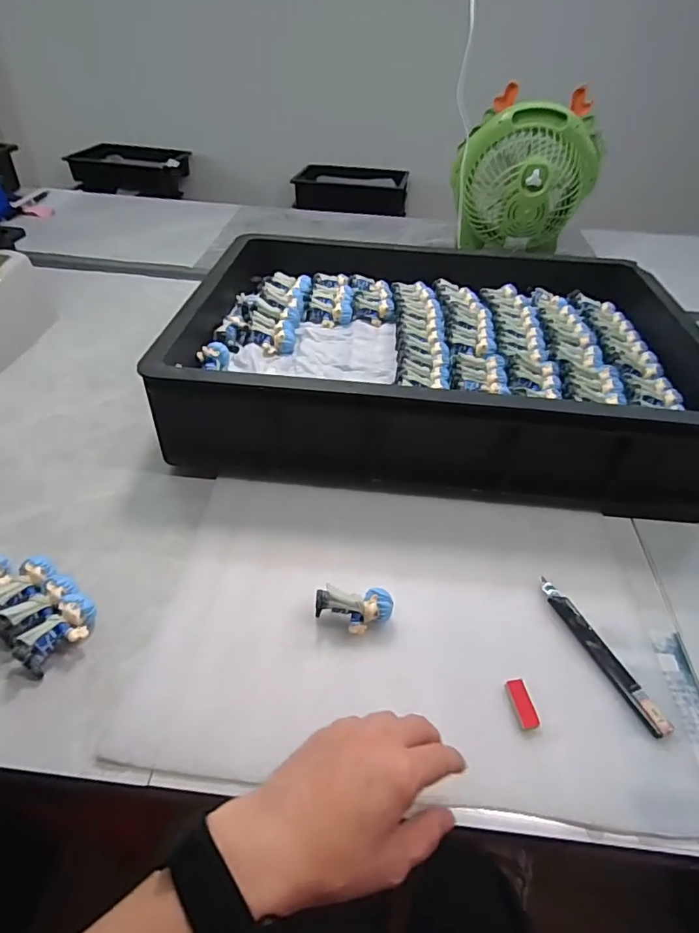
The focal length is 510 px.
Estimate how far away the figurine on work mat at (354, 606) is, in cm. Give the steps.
Edge pixels: (314, 607), (393, 612)
Actual size across the line of sight ≈ 6.4 cm
Apparent size = √((393 − 314)² + (612 − 607)²) = 79 px
Depth = focal length × actual size / apparent size = 510 × 6.4 / 79 = 41.3 cm
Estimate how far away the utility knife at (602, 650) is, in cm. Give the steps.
Edge pixels: (541, 580), (667, 736)
Actual size across the line of sight ≈ 16.2 cm
Apparent size = √((667 − 541)² + (736 − 580)²) = 201 px
Depth = focal length × actual size / apparent size = 510 × 16.2 / 201 = 41.1 cm
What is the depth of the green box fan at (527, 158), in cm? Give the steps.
Edge pixels: (515, 82), (515, 251)
Actual size across the line of sight ≈ 31.0 cm
Apparent size = 251 − 82 = 169 px
Depth = focal length × actual size / apparent size = 510 × 31.0 / 169 = 93.6 cm
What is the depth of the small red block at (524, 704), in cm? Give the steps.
Edge pixels: (512, 679), (533, 730)
Actual size across the line of sight ≈ 4.1 cm
Apparent size = √((533 − 512)² + (730 − 679)²) = 55 px
Depth = focal length × actual size / apparent size = 510 × 4.1 / 55 = 38.0 cm
